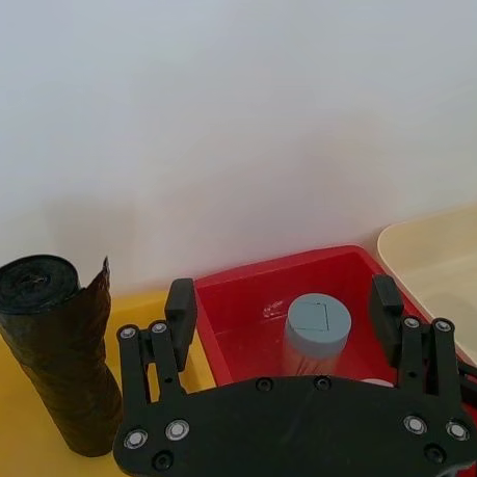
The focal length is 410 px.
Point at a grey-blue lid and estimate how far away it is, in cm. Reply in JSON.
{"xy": [319, 319], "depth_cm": 31.8}
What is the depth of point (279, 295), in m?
0.40
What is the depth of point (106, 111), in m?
0.26
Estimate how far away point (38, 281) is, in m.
0.22
